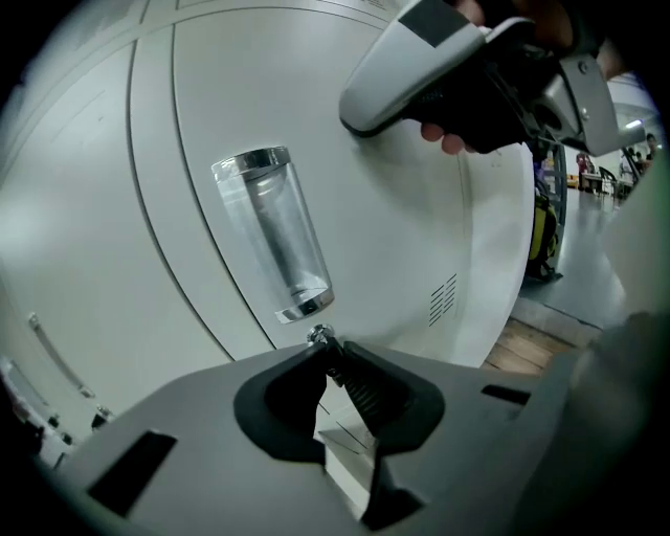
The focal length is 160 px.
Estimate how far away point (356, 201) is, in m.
0.113
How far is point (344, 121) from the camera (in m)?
0.067
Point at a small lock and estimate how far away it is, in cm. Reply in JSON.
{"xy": [319, 336], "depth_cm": 12.8}
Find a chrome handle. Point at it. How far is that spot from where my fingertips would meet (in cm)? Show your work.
Where the fingertips would meet: at (345, 338), depth: about 11.0 cm
Chrome handle: at (272, 232), depth: about 9.5 cm
Forward = object depth - fingertip depth = 9.5 - 11.0 = -1.5 cm
Right of the fingertips: about -4.7 cm
Down from the fingertips: about -7.4 cm
Straight-line distance = sqrt(forward^2 + right^2 + down^2) = sqrt((-1.5)^2 + (-4.7)^2 + (-7.4)^2) = 8.9 cm
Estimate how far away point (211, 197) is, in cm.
7.4
